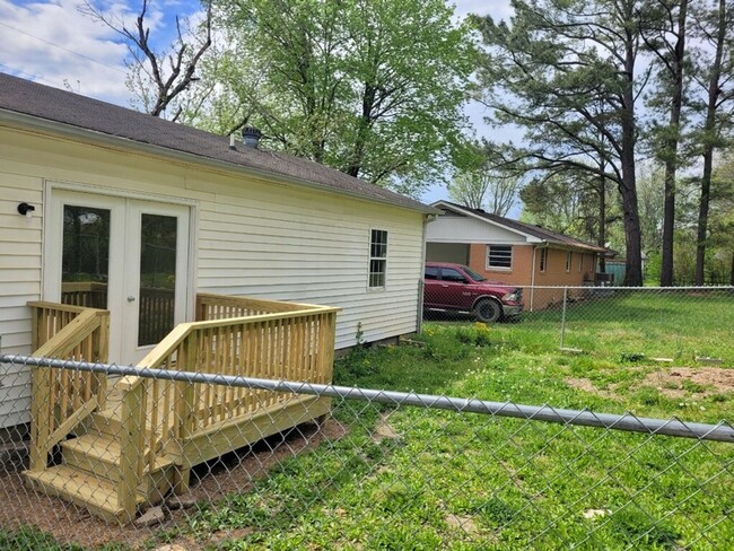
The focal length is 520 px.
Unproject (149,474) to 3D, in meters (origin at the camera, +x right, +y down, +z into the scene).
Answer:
(-1.60, 1.47, 3.86)

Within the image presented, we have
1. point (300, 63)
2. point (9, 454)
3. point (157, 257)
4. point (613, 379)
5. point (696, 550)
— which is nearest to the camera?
point (696, 550)

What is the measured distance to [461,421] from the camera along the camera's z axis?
568cm

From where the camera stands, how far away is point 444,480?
14.0 feet

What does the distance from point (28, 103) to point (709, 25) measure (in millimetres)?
27495

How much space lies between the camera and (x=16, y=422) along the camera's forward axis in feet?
15.3

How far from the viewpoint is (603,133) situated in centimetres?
2464

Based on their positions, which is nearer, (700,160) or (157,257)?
(157,257)

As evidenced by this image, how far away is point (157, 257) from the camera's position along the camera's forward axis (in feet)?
19.4

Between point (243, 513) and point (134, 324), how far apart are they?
112 inches

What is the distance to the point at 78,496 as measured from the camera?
3814mm

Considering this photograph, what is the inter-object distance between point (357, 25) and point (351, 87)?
242 cm

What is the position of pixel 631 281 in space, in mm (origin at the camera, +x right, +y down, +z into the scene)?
(12541, 294, 24812)

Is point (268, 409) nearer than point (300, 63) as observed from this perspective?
Yes

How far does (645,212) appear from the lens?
50219mm

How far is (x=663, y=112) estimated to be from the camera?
2391 cm

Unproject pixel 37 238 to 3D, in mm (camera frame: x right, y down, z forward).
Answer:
(-2982, -332, 4746)

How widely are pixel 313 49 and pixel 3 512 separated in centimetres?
2192

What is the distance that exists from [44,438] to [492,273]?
58.6 ft

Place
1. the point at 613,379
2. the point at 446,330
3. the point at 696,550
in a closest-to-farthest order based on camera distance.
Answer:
the point at 696,550
the point at 613,379
the point at 446,330

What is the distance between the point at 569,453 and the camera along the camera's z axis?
493cm

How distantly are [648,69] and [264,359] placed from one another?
27.2m

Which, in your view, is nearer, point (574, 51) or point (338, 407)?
point (338, 407)
